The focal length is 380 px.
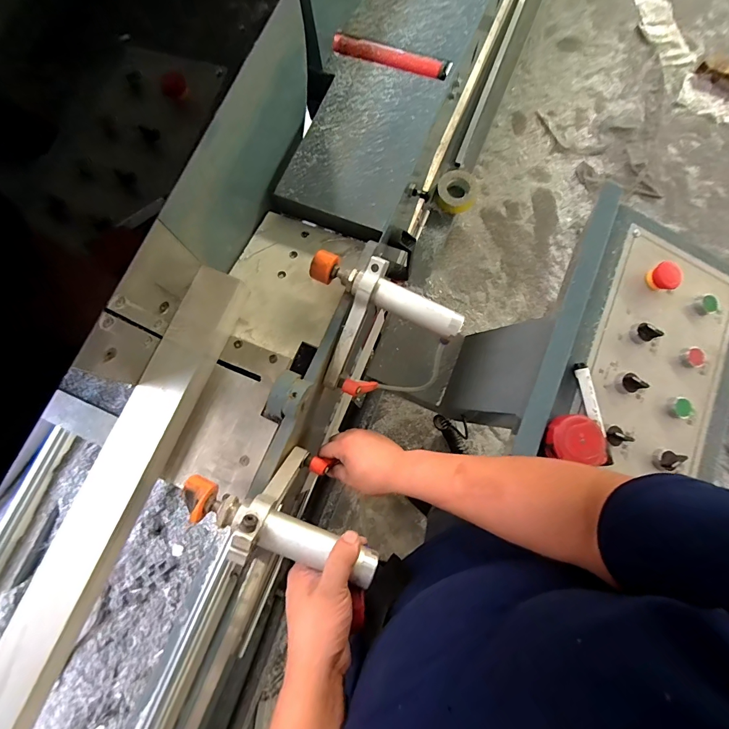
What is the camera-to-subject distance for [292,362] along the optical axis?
51.4 centimetres

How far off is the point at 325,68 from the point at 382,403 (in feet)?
3.338

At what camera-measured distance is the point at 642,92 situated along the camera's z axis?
1956 mm

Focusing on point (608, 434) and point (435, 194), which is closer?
point (608, 434)

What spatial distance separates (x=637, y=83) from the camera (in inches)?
77.53

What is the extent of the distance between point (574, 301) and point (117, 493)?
24.39 inches

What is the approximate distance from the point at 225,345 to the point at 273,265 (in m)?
0.146

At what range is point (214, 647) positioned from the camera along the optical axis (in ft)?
2.531

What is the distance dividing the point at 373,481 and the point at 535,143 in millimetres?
1914

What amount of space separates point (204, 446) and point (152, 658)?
0.605 m

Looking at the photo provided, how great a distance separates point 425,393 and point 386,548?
603 mm

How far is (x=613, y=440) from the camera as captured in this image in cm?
46.8

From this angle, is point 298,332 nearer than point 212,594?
Yes

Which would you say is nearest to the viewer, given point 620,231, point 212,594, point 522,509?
point 522,509

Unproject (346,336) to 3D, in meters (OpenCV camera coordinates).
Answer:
(-0.024, -0.039, 0.516)

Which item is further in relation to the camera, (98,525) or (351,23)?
(351,23)

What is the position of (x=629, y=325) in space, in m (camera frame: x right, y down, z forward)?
(0.361, -0.054, 0.513)

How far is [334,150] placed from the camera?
0.590 metres

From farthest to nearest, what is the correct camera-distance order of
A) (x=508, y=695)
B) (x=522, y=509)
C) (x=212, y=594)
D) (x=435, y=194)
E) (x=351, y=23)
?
1. (x=435, y=194)
2. (x=212, y=594)
3. (x=351, y=23)
4. (x=522, y=509)
5. (x=508, y=695)

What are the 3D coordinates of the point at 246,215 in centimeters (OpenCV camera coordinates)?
(-17.6, -22.3, 56.1)

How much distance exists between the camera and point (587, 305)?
49.8 cm

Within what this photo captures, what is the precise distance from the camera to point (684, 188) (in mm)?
1708

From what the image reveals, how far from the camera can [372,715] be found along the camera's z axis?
0.298 meters
